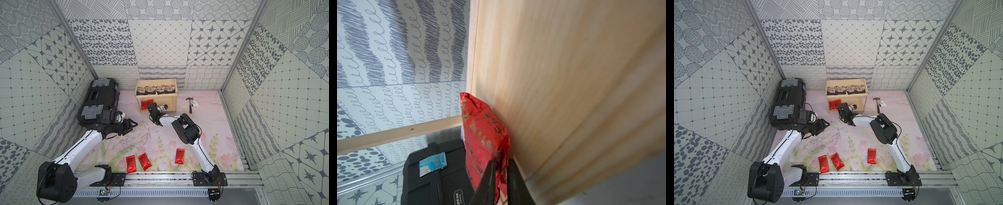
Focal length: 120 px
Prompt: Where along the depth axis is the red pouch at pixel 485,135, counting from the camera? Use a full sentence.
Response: From where the picture was taken, the red pouch at pixel 485,135 is about 0.09 m away.

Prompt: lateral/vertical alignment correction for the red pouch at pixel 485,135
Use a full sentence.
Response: The sideways and vertical offset from the gripper's axis to the red pouch at pixel 485,135 is 0.01 m to the left and 0.02 m up.

